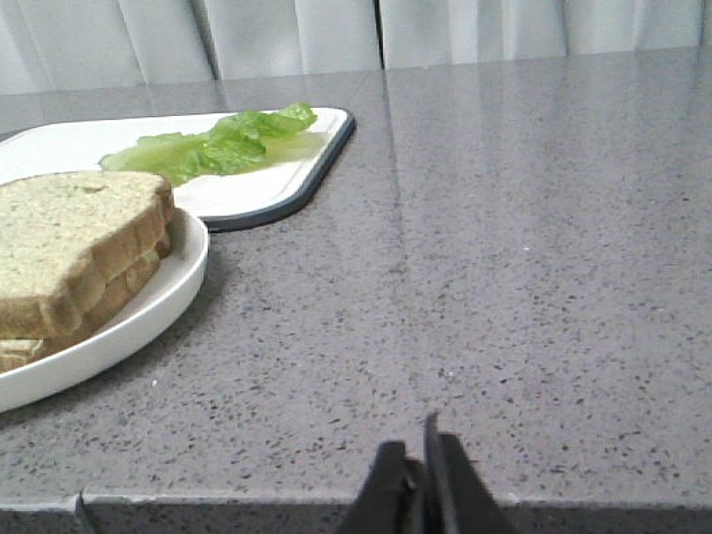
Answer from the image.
Which way, and how far, should the hand shift sideways to be centered on the lettuce?
Options: 117 mm right | 117 mm left
117 mm left
vertical offset of the lettuce from the tool axis in the gripper frame?
18 mm up
How far the fingers are from the bread at x=60, y=232?
Options: 372 mm | 249 mm
249 mm
How far is the lettuce in front of your fingers, counting only the direction they point?
Options: 367 mm | 765 mm | 3322 mm | 1594 mm
367 mm
